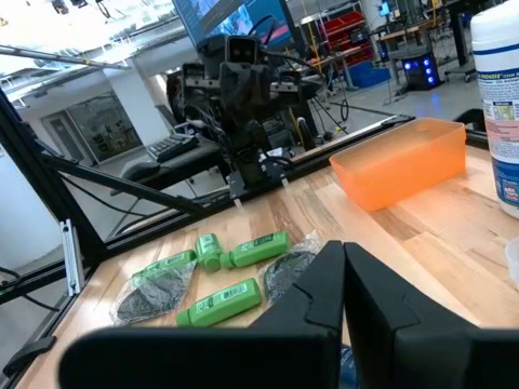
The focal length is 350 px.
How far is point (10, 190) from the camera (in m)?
3.461
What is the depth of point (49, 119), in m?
4.352
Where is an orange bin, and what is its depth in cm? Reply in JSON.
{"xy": [409, 158], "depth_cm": 47.1}
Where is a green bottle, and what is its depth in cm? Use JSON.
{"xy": [269, 246], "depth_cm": 48.1}
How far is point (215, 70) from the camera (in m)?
0.597
